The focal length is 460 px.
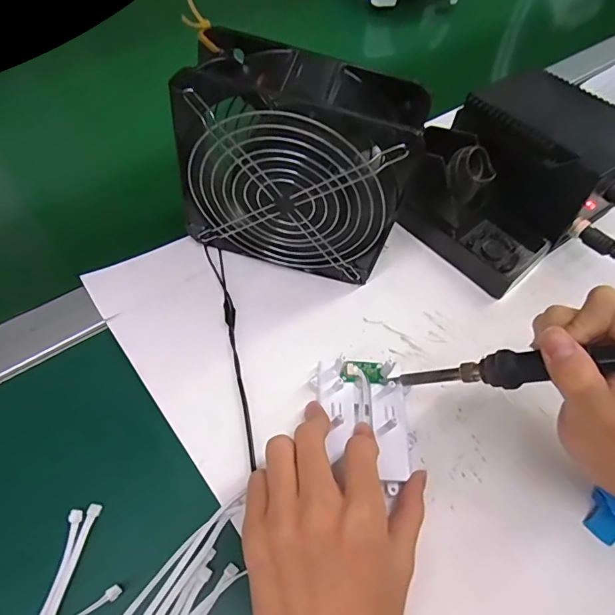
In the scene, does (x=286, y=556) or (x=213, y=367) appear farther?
(x=213, y=367)

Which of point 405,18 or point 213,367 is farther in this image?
point 405,18

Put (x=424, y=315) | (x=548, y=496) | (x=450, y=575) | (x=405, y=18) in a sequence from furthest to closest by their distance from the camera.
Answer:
(x=405, y=18), (x=424, y=315), (x=548, y=496), (x=450, y=575)

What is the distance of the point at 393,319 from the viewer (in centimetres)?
36.3

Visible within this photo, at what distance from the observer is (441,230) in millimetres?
388

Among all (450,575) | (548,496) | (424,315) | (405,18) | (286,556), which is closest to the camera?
(286,556)

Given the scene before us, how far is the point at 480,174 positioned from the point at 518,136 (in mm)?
51

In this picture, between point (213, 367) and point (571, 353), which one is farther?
point (213, 367)

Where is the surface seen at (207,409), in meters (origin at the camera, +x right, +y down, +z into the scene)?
(-0.067, 0.068, 0.304)

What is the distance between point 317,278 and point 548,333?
185 millimetres

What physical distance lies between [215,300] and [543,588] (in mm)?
283

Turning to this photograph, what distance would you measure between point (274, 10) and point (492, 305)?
0.578 meters

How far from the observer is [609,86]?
1.942ft

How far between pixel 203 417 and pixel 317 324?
0.364 ft

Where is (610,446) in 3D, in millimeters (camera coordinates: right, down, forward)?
(161, 74, 243)

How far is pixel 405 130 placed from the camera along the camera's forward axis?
0.252 metres

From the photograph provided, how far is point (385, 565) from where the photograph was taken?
8.91 inches

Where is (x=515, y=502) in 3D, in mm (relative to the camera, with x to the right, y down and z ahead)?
(135, 127, 298)

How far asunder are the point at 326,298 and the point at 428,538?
183 mm

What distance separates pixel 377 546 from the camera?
22.1cm

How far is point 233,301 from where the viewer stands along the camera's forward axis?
1.149ft

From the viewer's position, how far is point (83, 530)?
258mm

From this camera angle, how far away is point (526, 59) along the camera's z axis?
1.672 m
